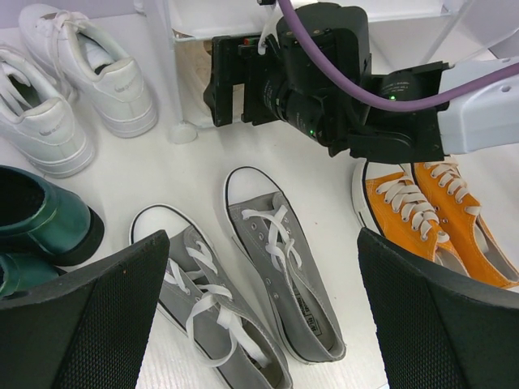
Question: If this photo were turned upside down, which would then appear lower in it: the green shoe seen at column 47, row 223 or the sneaker seen at column 73, row 49?
Answer: the sneaker

Question: If the green shoe seen at column 47, row 223 is the target, which direction of camera turn would worsen the aim, left or right?
Answer: right

Question: For someone behind the camera facing the same way, is the sneaker seen at column 73, row 49 on their left-hand side?
Answer: yes

Question: Treating the image as a 2D array with row 0 at the bottom, is the green shoe seen at column 47, row 223 in a lower-numbered row than the sneaker seen at column 73, row 49?
Answer: yes

Question: A gripper heading camera-left to come level with the sneaker seen at column 73, row 49 halts here. Which error is this, stopped short or overshot?
Answer: stopped short

